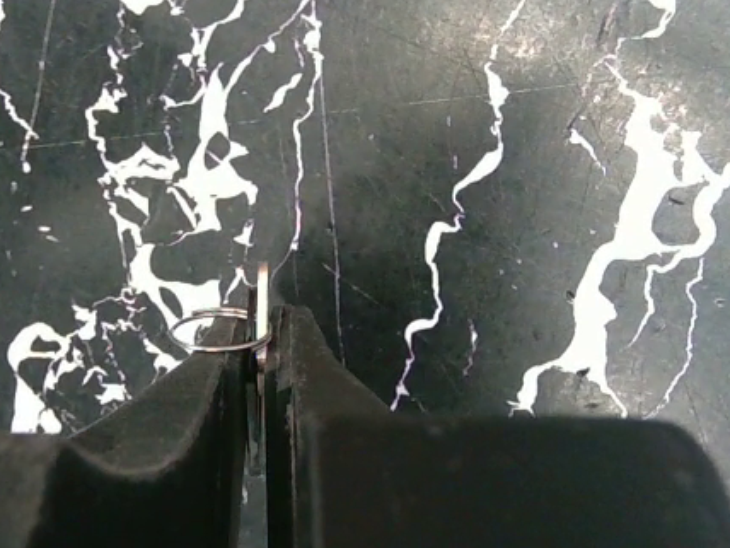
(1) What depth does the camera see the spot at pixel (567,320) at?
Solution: About 15.7 cm from the camera.
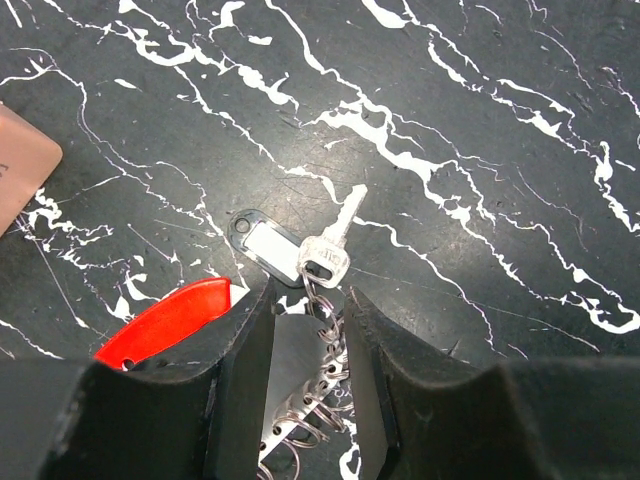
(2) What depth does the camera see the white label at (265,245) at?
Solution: About 18.8 cm from the camera.
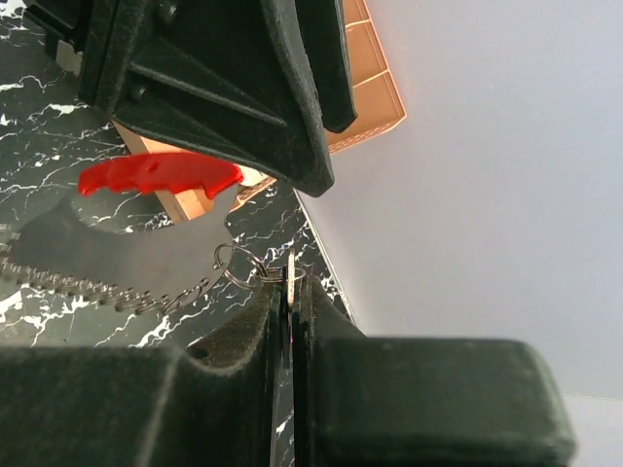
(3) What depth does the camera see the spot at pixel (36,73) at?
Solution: About 47.1 cm from the camera.
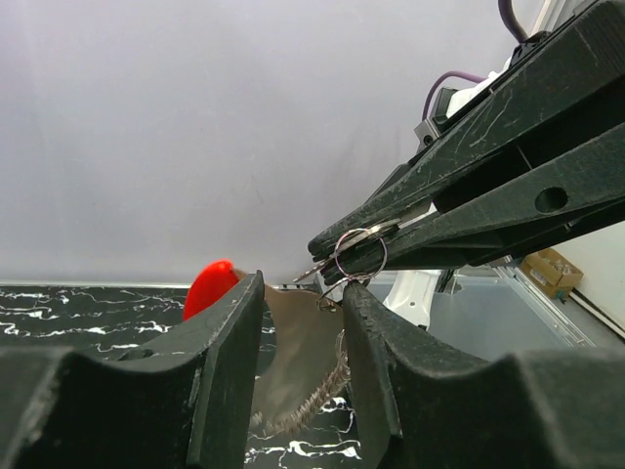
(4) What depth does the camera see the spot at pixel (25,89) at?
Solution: About 55.9 cm from the camera.
